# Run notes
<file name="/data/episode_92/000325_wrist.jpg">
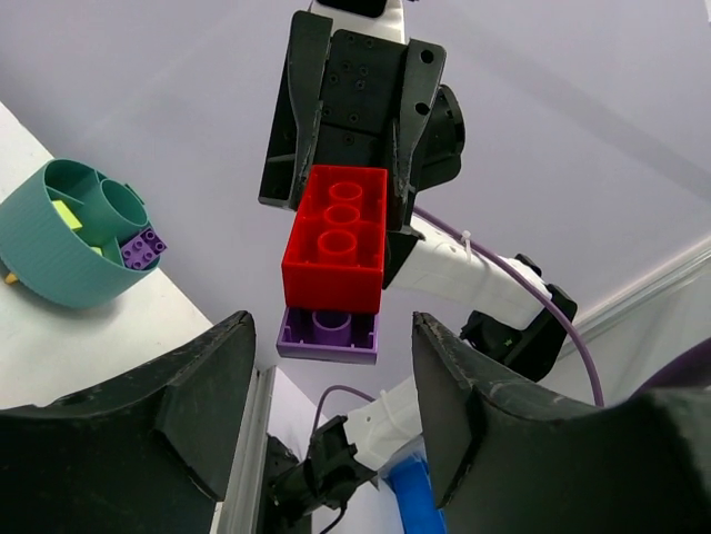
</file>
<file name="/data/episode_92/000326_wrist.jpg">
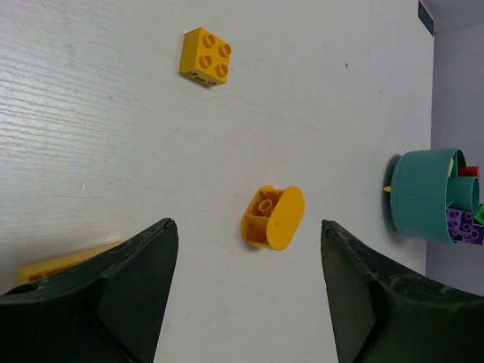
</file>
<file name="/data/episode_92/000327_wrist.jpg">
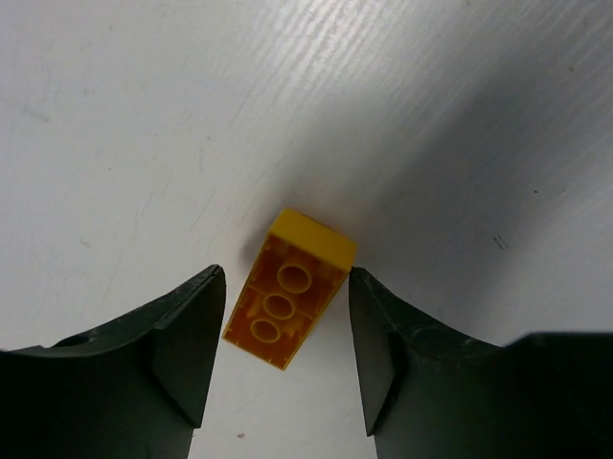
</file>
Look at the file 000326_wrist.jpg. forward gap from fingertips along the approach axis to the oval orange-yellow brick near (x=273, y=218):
0.090 m
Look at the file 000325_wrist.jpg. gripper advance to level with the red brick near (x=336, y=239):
0.018 m
